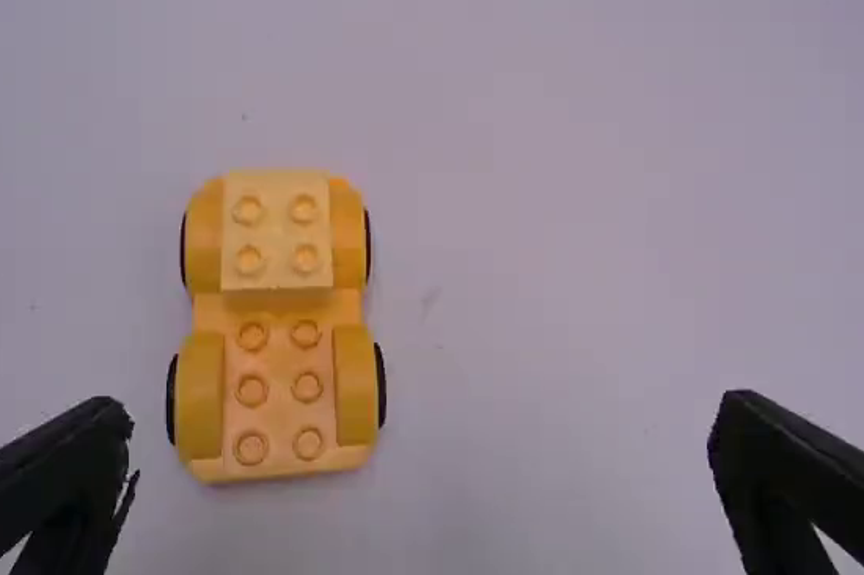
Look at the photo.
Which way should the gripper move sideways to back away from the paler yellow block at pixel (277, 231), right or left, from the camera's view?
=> right
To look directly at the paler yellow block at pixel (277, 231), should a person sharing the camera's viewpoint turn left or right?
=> left
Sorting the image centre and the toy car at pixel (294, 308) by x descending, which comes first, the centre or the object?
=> the centre
